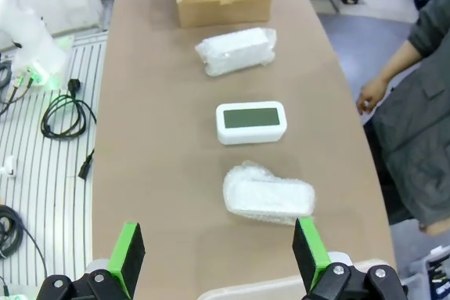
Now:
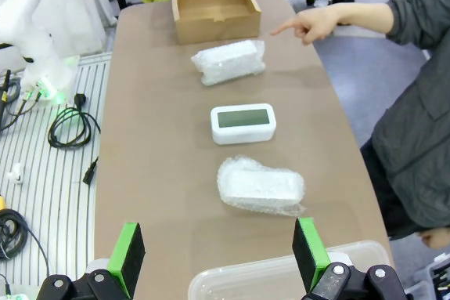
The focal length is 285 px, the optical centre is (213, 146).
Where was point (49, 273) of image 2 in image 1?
[47, 274]
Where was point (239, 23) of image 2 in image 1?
[247, 6]
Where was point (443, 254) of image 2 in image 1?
[439, 248]
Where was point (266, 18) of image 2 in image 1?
[276, 1]
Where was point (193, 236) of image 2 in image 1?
[196, 246]
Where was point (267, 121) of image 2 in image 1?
[277, 122]
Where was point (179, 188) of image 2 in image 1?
[181, 193]
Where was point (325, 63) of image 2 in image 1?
[331, 43]
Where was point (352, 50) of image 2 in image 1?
[358, 30]
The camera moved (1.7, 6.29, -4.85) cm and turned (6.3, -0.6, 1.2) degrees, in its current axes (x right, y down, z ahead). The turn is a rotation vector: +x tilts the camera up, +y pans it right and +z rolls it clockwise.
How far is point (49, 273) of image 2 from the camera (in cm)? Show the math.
Match in image 1: (47, 274)
Lens distortion: too large to triangulate
Depth by eye ≈ 59.5 cm
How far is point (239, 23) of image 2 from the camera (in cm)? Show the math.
Match in image 1: (247, 6)
Lens distortion: too large to triangulate
Depth by eye ≈ 75.1 cm
